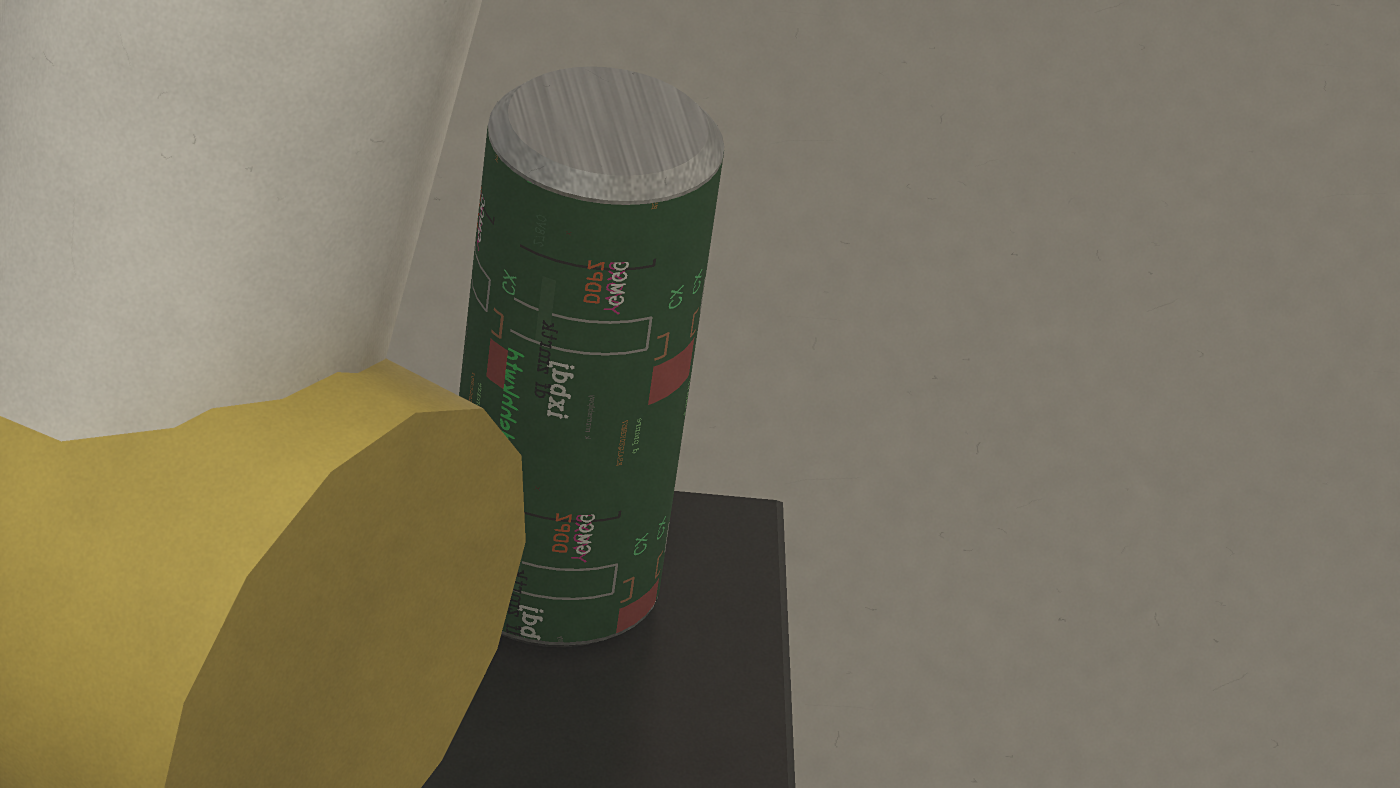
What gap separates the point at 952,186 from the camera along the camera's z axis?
261.3cm

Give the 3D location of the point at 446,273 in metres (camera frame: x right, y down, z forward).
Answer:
(-0.154, -0.073, 2.463)

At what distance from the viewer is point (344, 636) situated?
68.1 cm

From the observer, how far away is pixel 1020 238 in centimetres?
257.3

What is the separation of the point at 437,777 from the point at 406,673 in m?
0.216

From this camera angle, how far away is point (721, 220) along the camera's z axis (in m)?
2.548

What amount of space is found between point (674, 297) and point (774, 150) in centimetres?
172.2

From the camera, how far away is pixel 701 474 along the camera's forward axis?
2330 mm

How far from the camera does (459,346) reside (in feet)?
7.885

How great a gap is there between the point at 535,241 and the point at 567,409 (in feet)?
0.144

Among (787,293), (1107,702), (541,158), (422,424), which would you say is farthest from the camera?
(787,293)

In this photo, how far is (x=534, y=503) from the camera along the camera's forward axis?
0.932 m

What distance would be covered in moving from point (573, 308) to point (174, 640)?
0.266m

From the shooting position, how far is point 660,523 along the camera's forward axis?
952 mm

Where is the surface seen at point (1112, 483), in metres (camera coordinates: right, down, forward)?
(0.242, 0.052, 2.371)

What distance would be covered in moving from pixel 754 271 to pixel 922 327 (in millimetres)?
112

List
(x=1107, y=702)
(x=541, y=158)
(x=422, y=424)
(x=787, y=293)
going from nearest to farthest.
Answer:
1. (x=422, y=424)
2. (x=541, y=158)
3. (x=1107, y=702)
4. (x=787, y=293)

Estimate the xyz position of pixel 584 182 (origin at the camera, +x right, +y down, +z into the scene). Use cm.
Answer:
(-2.5, -4.6, 88.2)

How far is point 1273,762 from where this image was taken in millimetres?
2182

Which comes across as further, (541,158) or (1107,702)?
(1107,702)

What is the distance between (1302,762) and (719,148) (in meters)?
1.347

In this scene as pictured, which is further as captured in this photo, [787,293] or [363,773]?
[787,293]

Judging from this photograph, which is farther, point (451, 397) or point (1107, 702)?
point (1107, 702)
